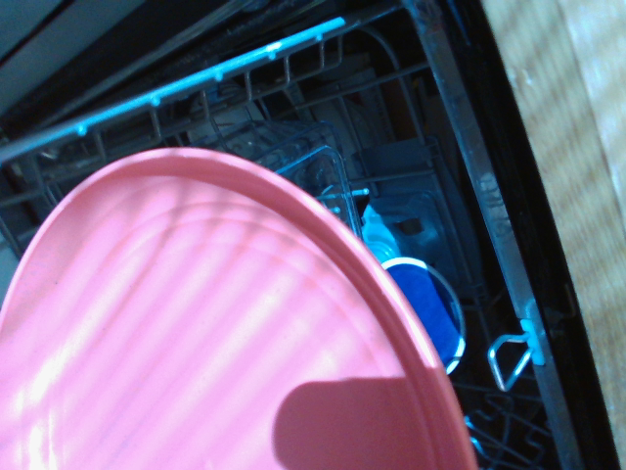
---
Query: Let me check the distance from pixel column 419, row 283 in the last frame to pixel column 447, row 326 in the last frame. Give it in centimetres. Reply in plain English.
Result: The real-world distance between pixel column 419, row 283 in the last frame and pixel column 447, row 326 in the last frame is approximately 3.3 centimetres.
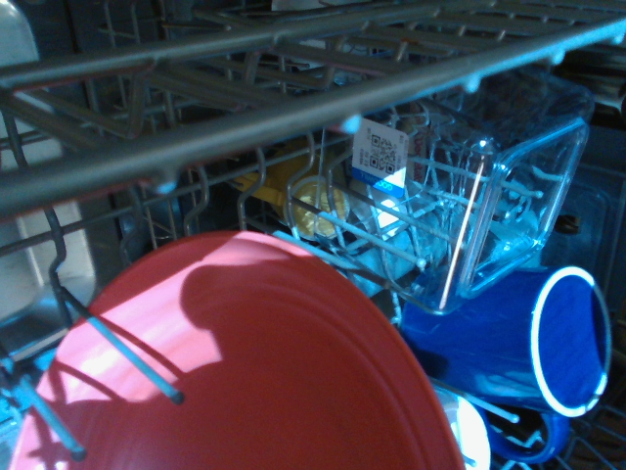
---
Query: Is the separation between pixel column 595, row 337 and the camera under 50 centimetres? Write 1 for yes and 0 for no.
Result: 1
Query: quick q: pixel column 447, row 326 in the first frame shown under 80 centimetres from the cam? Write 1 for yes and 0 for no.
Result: 1
